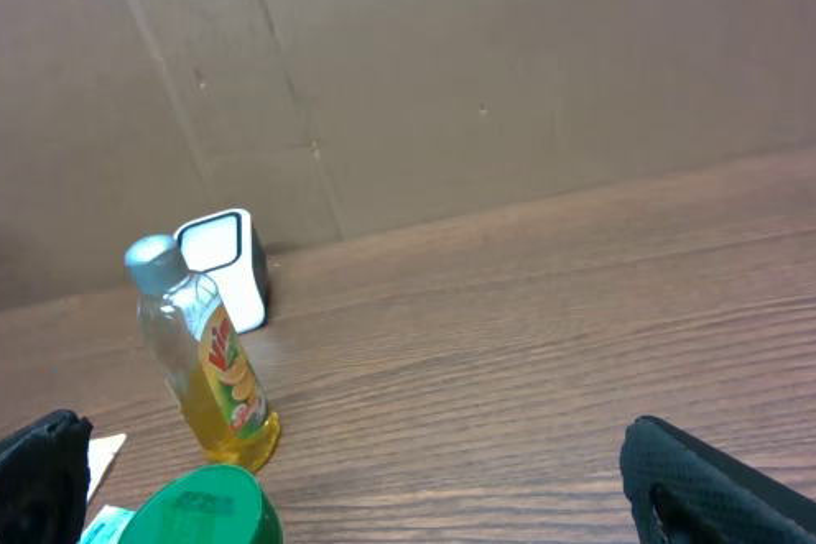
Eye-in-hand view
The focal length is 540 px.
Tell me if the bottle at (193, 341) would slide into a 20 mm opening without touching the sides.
No
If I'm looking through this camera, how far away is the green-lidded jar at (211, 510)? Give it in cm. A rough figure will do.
23 cm
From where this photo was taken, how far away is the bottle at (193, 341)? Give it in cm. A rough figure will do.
32 cm
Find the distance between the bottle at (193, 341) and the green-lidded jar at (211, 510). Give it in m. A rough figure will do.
0.11 m
